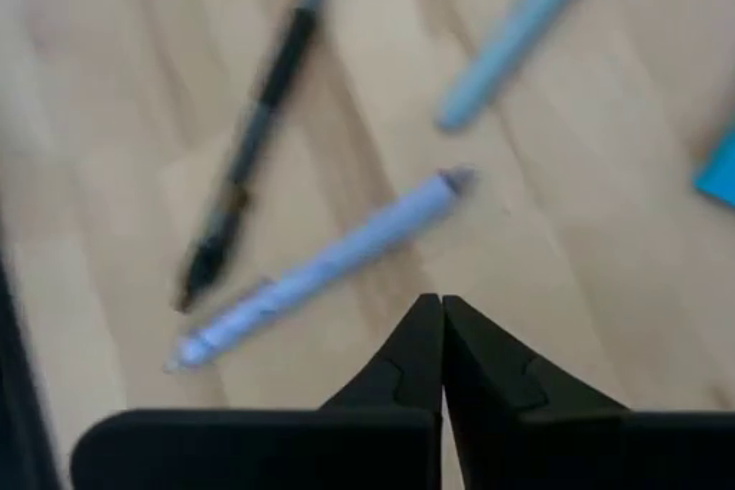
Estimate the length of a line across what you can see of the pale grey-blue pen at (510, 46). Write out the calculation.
True size ≈ 1.3 cm
Edge pixels: (494, 33), (523, 56)
Size in the image = √((523 − 494)² + (56 − 33)²) = 37 px
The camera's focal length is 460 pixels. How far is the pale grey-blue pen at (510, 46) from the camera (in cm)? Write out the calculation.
Depth = focal length × true size / size in the image = 460 × 1.3 / 37 = 16.2 cm
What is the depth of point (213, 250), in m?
0.183
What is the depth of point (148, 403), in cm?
19.7
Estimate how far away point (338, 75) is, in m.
0.180
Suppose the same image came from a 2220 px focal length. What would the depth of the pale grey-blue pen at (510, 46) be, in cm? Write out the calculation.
Depth = focal length × true size / size in the image = 2220 × 1.3 / 37 = 78.0 cm
